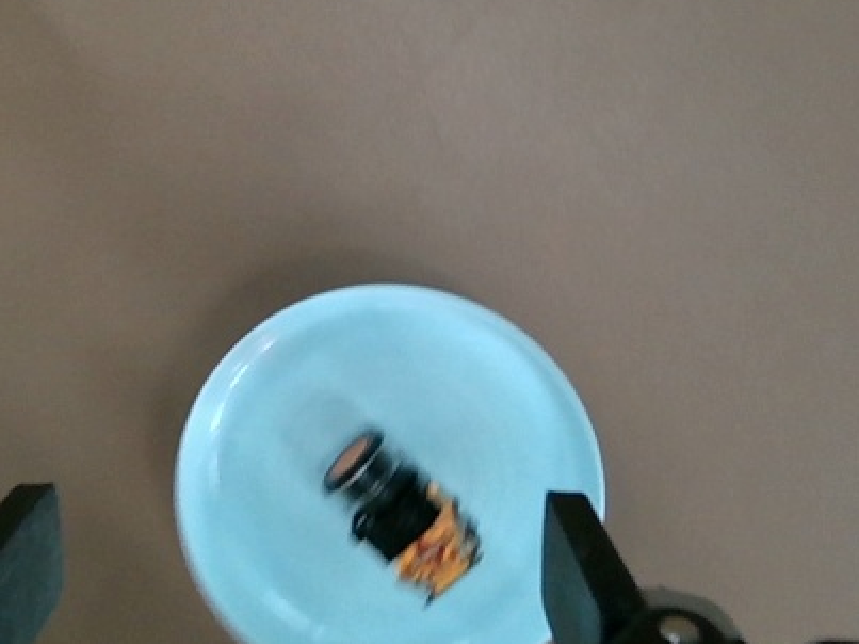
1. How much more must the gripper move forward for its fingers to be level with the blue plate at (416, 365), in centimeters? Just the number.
18.8
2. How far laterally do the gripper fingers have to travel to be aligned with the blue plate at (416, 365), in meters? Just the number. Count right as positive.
0.035
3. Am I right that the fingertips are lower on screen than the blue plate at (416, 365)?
yes
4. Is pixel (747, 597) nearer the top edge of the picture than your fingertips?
no
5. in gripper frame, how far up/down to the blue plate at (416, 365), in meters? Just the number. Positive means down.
0.029
